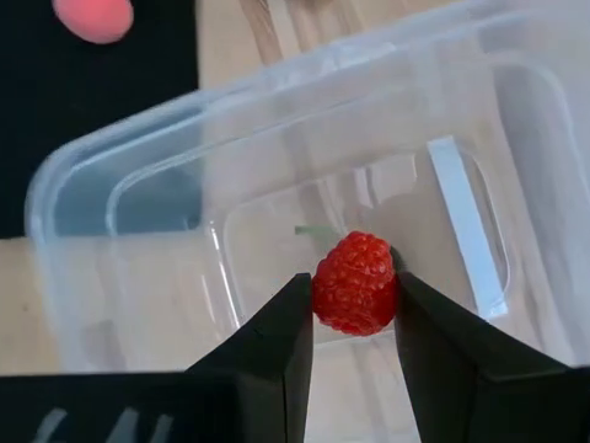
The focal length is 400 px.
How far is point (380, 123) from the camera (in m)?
0.188
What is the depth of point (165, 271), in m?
0.212
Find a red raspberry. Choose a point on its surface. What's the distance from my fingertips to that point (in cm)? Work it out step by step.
Where the fingertips would meet: pixel (357, 292), depth ≈ 10.9 cm
Red raspberry: pixel (354, 283), depth ≈ 9.9 cm
Ahead = object depth - fingertip depth = 9.9 - 10.9 = -1.0 cm
Right of the fingertips ≈ -0.2 cm
Down from the fingertips ≈ -0.4 cm
Straight-line distance = sqrt(ahead^2 + right^2 + down^2) = sqrt((-1.0)^2 + (-0.2)^2 + (-0.4)^2) = 1.1 cm
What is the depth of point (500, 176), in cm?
17.7
